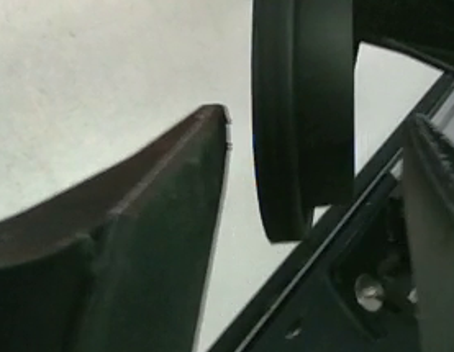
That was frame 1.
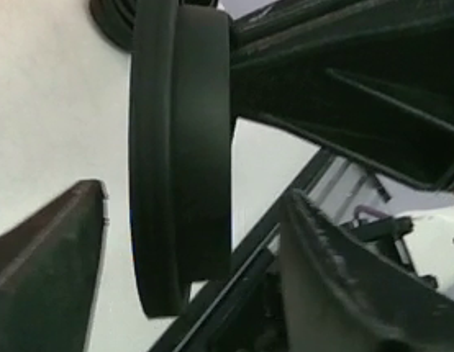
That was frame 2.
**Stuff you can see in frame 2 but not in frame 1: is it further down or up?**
up

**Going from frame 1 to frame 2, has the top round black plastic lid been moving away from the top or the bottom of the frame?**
the top

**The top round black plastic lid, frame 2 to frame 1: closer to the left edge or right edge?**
right edge

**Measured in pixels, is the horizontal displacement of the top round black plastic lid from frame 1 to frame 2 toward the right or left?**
left

